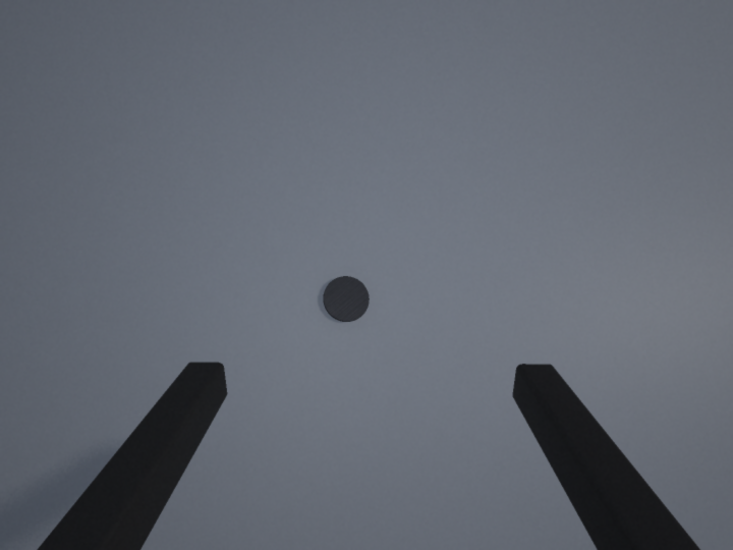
Query: Tell me the distance between pixel (23, 492) and the coin at (346, 298). (Unit: inches) A rough figure will do.
Result: 6 inches
Query: between pixel (683, 203) and pixel (9, 146) which is further from camera
Result: pixel (683, 203)
Query: Along the viewing direction, how far away is the coin at (346, 298) (inches)? A rough figure will do.
Result: 8 inches
Query: Which of these two is further from the camera: pixel (268, 90), pixel (23, 492)?
Result: pixel (268, 90)
Query: pixel (404, 367) or pixel (645, 134) nearer to camera
Result: pixel (404, 367)
Query: Could you work out the distance between pixel (683, 203) and pixel (645, 134) (inches)? A rough figure will do.
Result: 2 inches
